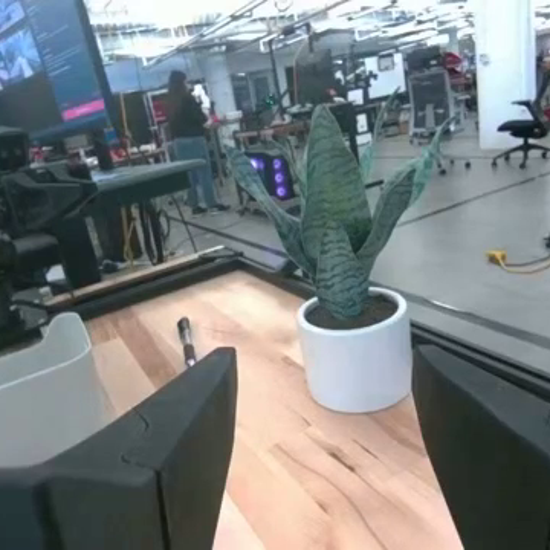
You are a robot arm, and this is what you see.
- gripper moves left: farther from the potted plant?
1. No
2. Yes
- 2
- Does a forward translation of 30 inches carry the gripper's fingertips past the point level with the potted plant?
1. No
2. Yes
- 2
